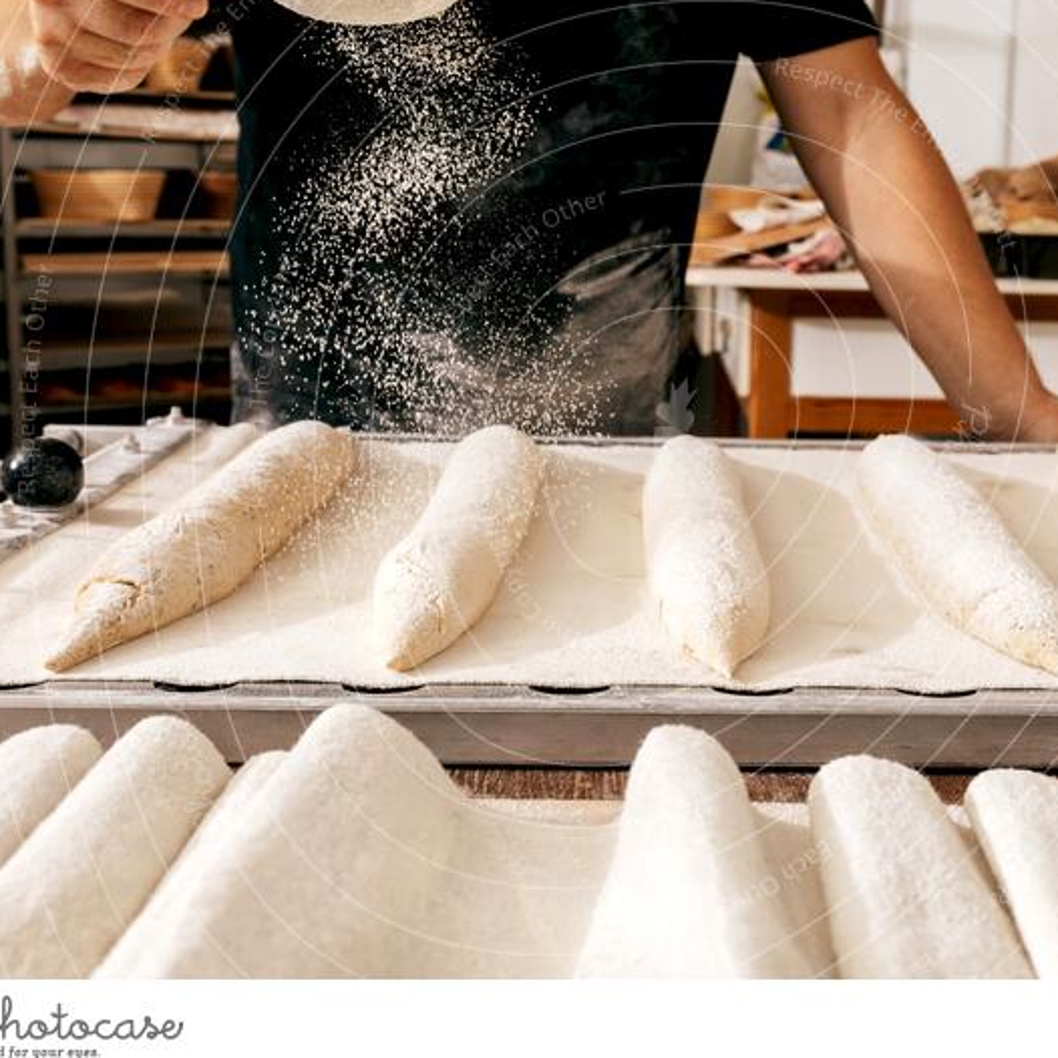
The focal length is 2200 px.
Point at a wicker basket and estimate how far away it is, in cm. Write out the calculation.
Position in the image: (99, 196)
Opposite edges: (39, 196), (159, 196)
Size in the image = 159 − 39 = 120 px
Physical size ≈ 18.6 cm
Distance from the camera = focal length × physical size ÷ size in the image = 2200 × 18.6 ÷ 120 = 341.0 cm
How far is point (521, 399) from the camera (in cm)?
193.3
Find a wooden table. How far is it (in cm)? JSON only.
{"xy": [920, 413], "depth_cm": 299.5}
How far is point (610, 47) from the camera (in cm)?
192.2
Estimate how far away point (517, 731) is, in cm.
141.4
